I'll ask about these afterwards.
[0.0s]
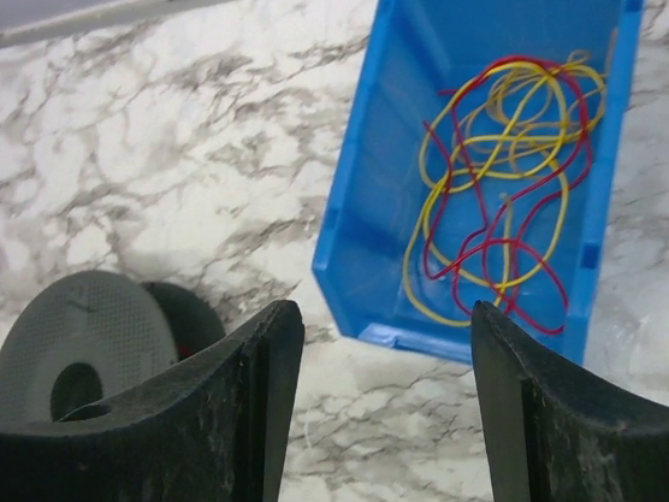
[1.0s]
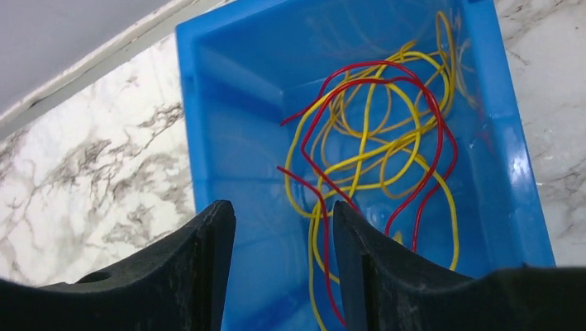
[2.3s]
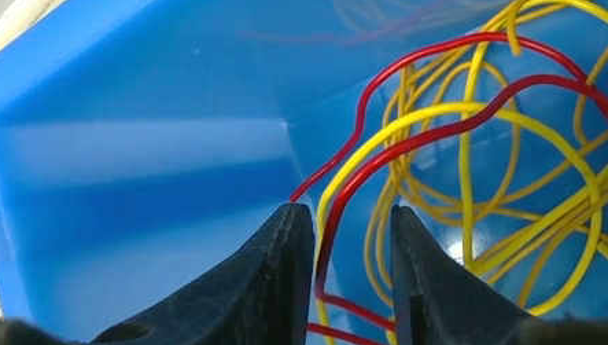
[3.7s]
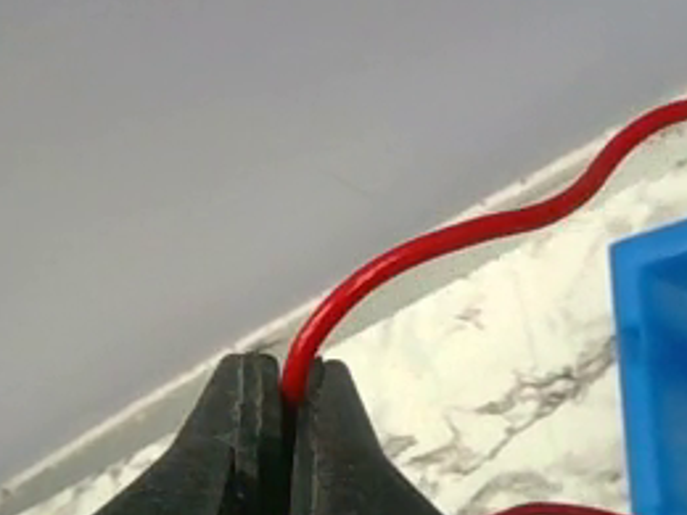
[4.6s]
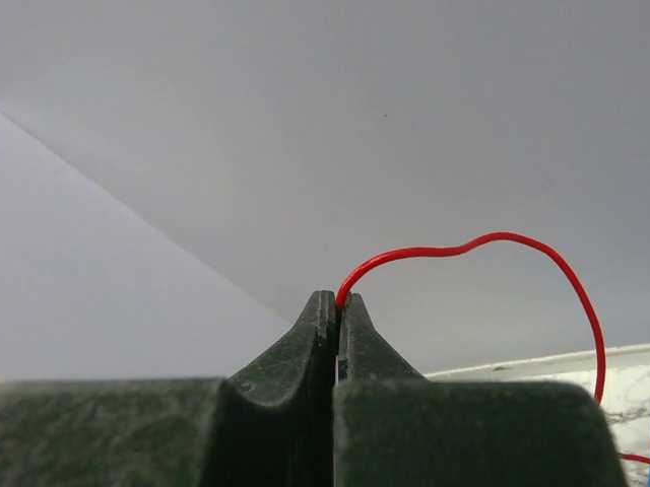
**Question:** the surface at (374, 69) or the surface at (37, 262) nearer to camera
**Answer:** The surface at (374, 69)

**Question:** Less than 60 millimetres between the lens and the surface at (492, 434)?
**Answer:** Yes

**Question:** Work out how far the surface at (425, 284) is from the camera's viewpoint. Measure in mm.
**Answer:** 696 millimetres

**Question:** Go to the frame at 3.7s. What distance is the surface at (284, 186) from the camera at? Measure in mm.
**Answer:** 558 millimetres

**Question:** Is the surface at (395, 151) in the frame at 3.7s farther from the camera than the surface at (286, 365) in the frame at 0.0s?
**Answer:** Yes

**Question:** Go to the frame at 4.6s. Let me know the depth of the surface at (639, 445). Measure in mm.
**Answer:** 514 millimetres

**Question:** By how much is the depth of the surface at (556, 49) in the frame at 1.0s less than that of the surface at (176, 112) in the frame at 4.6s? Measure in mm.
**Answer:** 405 millimetres

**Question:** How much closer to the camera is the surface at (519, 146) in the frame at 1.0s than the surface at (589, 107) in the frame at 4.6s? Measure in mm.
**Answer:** 268 millimetres

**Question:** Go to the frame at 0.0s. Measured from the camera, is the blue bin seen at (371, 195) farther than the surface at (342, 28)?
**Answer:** No

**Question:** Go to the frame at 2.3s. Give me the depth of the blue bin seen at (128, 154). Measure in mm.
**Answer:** 163 millimetres

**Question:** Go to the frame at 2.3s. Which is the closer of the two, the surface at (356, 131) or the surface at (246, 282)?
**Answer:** The surface at (246, 282)

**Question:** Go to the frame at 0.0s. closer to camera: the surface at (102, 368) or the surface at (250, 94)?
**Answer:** The surface at (102, 368)

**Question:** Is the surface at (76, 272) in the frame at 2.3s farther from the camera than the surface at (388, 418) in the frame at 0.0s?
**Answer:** No

